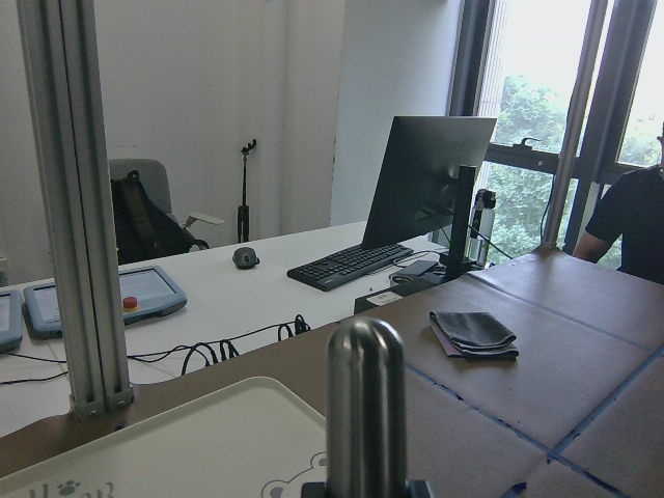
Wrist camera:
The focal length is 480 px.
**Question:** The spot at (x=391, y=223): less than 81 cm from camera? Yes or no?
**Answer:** no

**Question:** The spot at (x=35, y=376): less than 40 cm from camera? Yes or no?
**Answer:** no

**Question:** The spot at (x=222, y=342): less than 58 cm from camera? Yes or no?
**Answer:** no

